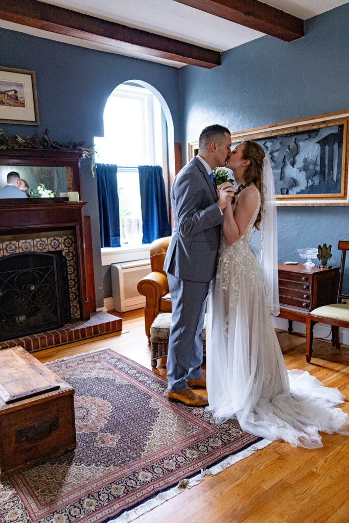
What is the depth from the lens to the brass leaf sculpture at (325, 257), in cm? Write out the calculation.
Edge pixels: (325, 243), (323, 268)
Real size parallel to the image plane ≈ 21.8 cm
Apparent size = √((325 - 323)² + (268 - 243)²) = 25 px
Focal length ≈ 410 px
Depth = focal length · real size / apparent size = 410 · 21.8 / 25 = 357.5 cm
